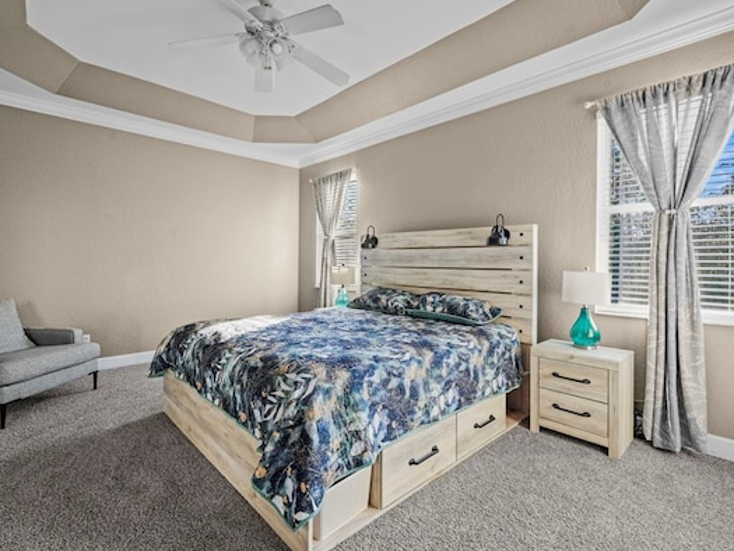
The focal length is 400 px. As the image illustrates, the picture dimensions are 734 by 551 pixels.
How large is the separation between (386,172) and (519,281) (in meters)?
2.15

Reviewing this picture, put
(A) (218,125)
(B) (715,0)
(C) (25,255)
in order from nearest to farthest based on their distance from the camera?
(B) (715,0)
(C) (25,255)
(A) (218,125)

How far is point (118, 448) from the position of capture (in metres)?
2.61

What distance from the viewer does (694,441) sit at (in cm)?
246

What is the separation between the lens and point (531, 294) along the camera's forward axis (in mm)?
3144

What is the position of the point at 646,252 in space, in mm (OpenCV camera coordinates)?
(2027, -166, 2823)

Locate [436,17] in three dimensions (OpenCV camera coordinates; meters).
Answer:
(0.50, -1.81, 2.81)

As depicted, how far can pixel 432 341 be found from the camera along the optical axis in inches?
97.9

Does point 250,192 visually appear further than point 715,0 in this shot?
Yes

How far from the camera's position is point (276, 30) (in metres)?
2.62

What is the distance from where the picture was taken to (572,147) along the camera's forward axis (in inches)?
123

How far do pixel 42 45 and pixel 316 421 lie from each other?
3753mm

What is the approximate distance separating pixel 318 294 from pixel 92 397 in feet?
9.45

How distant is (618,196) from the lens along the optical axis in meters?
2.95

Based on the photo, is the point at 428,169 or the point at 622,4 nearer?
the point at 622,4

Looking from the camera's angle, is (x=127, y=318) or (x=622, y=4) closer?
(x=622, y=4)

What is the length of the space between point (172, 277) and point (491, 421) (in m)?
3.98

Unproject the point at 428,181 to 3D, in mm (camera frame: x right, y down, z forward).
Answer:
(658, -998, 4207)

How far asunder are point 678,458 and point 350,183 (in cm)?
419

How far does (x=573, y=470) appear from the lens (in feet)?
7.63

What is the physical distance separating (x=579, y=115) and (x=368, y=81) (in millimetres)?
1876

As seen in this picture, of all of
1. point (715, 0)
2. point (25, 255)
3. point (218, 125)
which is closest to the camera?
point (715, 0)

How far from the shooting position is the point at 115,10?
2804mm
